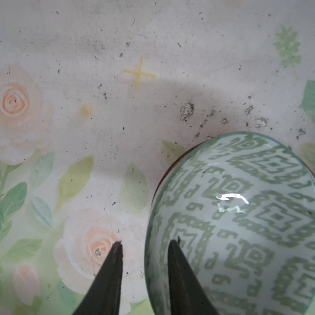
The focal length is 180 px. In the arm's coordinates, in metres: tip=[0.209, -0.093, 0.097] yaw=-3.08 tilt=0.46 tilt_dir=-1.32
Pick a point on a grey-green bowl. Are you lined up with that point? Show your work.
Grey-green bowl: at (235, 218)
Going straight down, the gripper lands at: (144, 252)
Offset right in the picture: about 0.066 m
Offset up in the picture: about 0.003 m
Picture right, in the arm's axes = (cos(yaw), sin(yaw)) = (cos(-3.08), sin(-3.08)) = (-0.998, -0.062)
Picture up, in the arm's axes = (-sin(yaw), cos(yaw)) = (0.062, -0.998)
Move = offset right * picture right + offset up * picture up = 0.066 * (-0.998, -0.062) + 0.003 * (0.062, -0.998) = (-0.066, -0.007) m
New position = tip + move = (0.209, -0.093) + (-0.066, -0.007) = (0.143, -0.100) m
Length of the move = sqrt((-0.066)^2 + (-0.007)^2) = 0.066 m
Lined up (within 0.02 m)? 0.066 >= 0.02, so no
